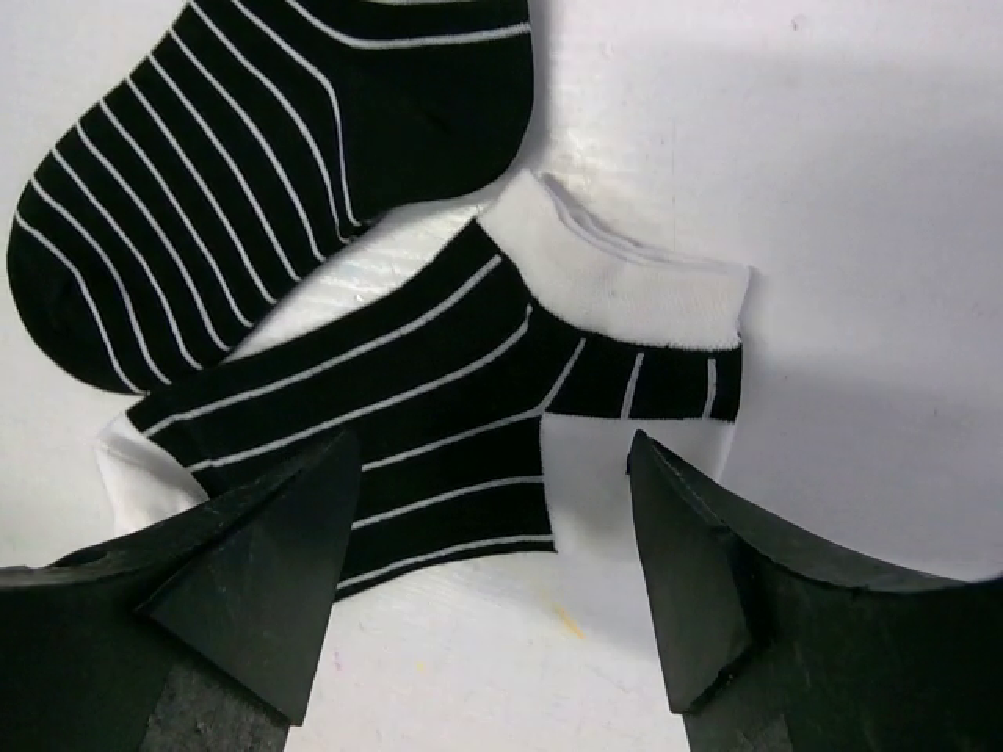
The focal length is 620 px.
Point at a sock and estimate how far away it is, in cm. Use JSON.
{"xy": [527, 325], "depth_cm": 15.5}
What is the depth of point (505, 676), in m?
0.195
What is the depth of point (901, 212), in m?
0.134
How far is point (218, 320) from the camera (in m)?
0.182
